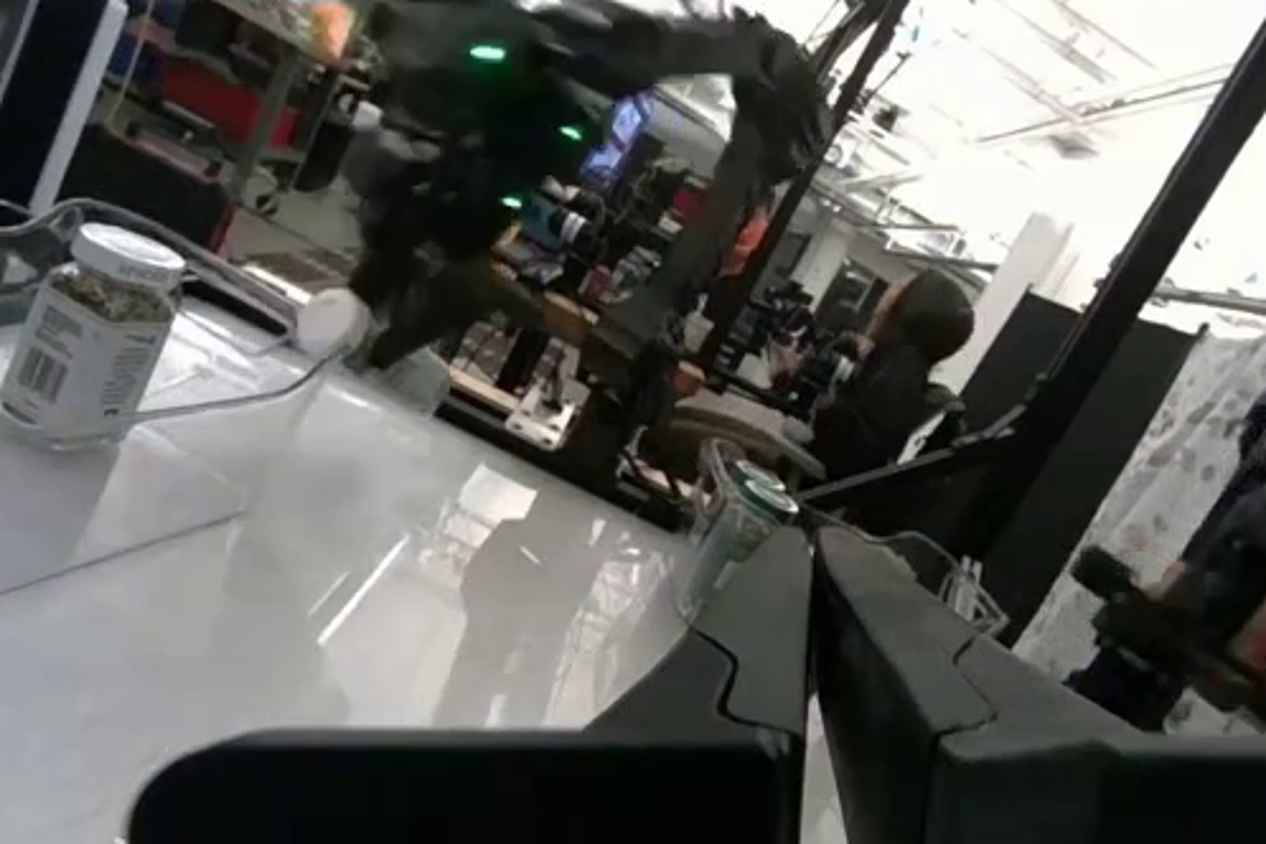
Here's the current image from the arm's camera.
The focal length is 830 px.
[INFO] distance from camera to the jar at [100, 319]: 40.5cm
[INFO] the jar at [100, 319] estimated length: 10.7cm
